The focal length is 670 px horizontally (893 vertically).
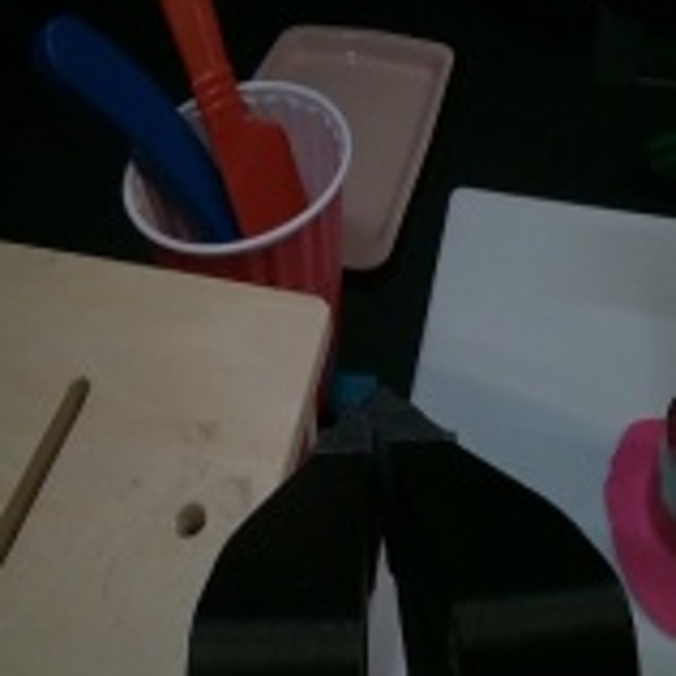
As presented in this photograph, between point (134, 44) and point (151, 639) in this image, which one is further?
point (134, 44)

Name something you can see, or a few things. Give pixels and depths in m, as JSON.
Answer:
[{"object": "wooden box", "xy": [53, 519], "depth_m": 0.189}, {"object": "cup", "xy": [305, 263], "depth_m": 0.266}]

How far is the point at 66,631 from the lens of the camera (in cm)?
17.1

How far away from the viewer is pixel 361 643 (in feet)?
0.24

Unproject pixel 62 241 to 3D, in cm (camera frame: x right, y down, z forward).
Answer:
(-18.0, -4.7, 43.7)

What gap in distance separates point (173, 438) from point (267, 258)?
7.3 cm

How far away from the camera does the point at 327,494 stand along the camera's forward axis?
0.324 ft

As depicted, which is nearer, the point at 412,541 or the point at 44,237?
the point at 412,541

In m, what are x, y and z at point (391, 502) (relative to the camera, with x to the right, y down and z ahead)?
(0.009, 0.021, 0.117)

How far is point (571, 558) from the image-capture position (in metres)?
0.08

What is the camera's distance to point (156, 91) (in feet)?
0.92

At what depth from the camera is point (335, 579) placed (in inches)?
3.12

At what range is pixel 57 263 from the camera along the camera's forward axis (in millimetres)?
249

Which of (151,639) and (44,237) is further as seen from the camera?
(44,237)

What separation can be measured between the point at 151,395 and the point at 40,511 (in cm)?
4.0

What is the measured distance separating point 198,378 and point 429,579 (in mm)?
135

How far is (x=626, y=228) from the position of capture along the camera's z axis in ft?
1.29

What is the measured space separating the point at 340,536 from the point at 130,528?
0.12 metres
